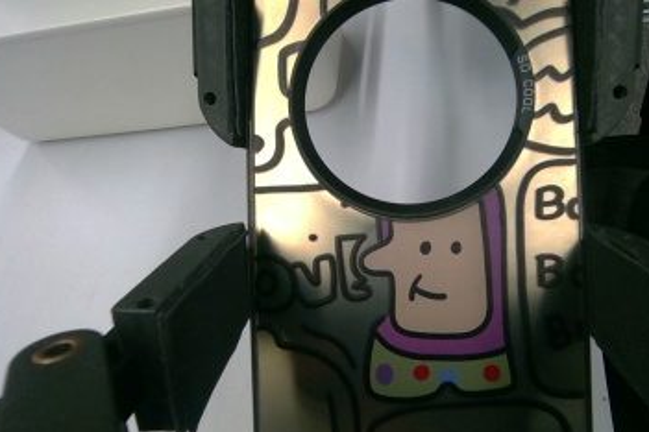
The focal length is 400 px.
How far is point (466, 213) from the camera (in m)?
0.09
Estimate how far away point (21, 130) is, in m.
0.30
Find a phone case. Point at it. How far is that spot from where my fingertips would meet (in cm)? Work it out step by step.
Where the fingertips would meet: at (402, 248), depth ≈ 11.4 cm
Phone case: at (420, 340), depth ≈ 8.6 cm
Forward = object depth − fingertip depth = 8.6 − 11.4 = -2.8 cm
Right of the fingertips ≈ 0.2 cm
Down from the fingertips ≈ 1.8 cm
Total distance = √(forward² + right² + down²) = √((-2.8)² + 0.2² + 1.8²) = 3.3 cm
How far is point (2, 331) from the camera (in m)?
0.25
